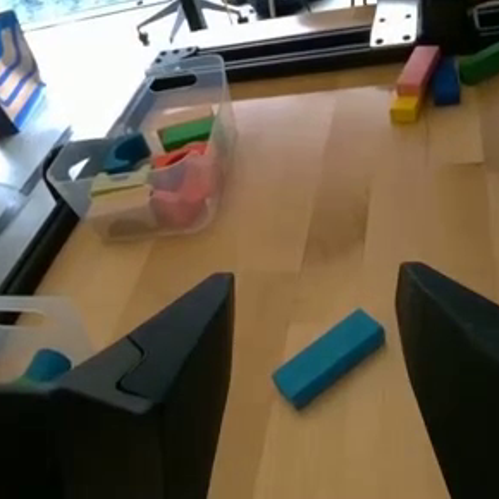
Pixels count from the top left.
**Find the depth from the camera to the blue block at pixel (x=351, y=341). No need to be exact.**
0.36 metres

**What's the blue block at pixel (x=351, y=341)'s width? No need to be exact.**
0.03 metres

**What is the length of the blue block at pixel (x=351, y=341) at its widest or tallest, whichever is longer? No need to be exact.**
0.08 metres

